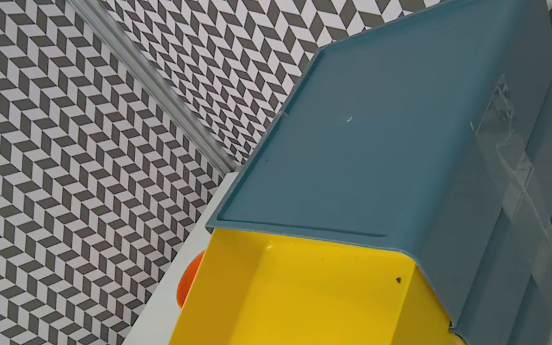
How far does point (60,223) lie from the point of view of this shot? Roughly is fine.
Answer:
Point (60,223) sits about 0.70 m away.
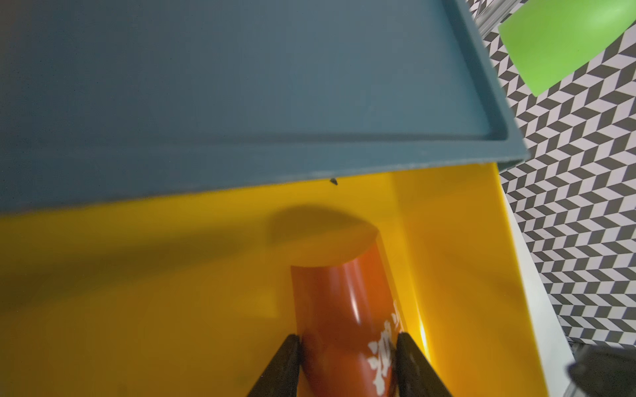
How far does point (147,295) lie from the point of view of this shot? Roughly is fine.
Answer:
Point (147,295) sits about 0.08 m away.
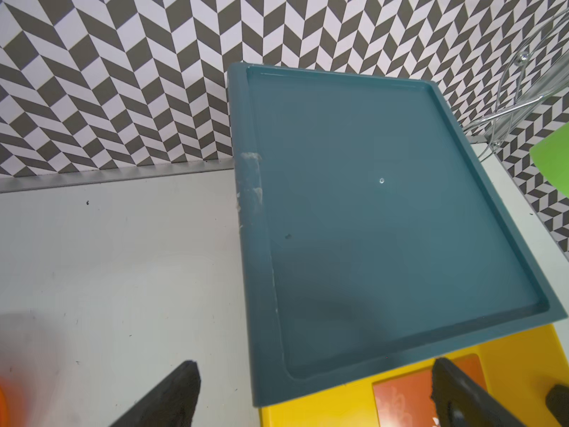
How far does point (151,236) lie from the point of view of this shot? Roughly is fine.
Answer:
Point (151,236) sits about 0.36 m away.
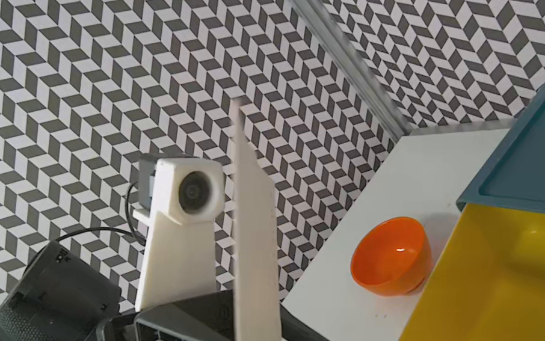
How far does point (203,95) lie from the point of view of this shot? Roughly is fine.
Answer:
Point (203,95) sits about 0.71 m away.
